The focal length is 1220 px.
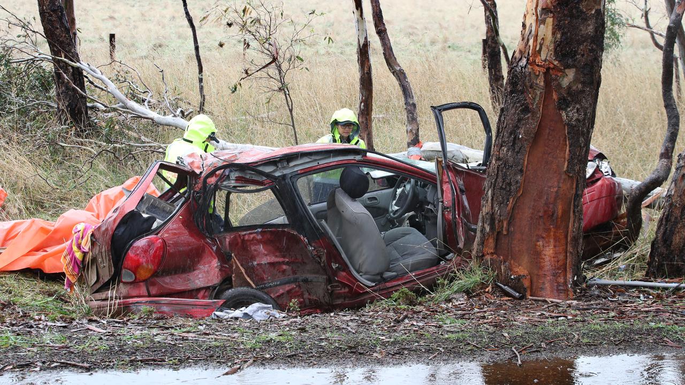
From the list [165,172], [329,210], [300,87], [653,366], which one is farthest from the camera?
[300,87]

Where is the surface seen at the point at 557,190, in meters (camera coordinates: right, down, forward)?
(1.56, -0.02, 8.85)

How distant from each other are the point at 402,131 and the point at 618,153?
456 cm

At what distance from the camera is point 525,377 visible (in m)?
6.38

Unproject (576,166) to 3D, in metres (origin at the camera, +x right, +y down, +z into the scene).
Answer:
(1.69, -0.19, 8.82)

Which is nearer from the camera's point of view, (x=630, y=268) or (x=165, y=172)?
(x=630, y=268)

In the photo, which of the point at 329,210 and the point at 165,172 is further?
the point at 165,172

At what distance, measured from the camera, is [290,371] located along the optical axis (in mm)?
6488

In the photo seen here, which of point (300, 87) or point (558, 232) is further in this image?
point (300, 87)

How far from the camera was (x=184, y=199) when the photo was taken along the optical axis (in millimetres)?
8945

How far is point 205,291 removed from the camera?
354 inches

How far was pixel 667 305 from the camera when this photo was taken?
884 cm

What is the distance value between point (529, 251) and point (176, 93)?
57.4 feet

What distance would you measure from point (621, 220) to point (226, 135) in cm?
1300

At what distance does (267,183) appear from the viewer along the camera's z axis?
9.22 meters

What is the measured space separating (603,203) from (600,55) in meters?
3.37

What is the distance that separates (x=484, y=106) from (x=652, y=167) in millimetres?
7236

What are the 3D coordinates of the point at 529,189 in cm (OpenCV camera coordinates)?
(138, -3, 898)

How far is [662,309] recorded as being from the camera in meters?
8.59

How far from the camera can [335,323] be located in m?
8.37

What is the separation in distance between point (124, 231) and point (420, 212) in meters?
3.57

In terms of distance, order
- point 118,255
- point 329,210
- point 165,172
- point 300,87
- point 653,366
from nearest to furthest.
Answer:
point 653,366 → point 118,255 → point 329,210 → point 165,172 → point 300,87

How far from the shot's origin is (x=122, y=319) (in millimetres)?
8602
